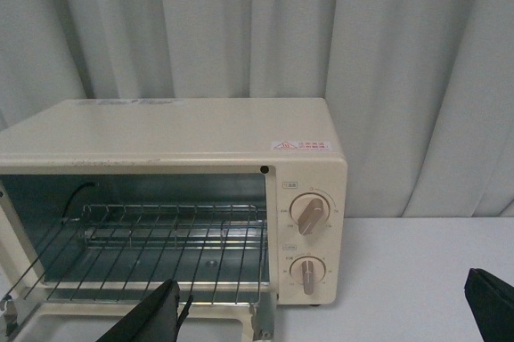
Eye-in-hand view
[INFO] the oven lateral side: left
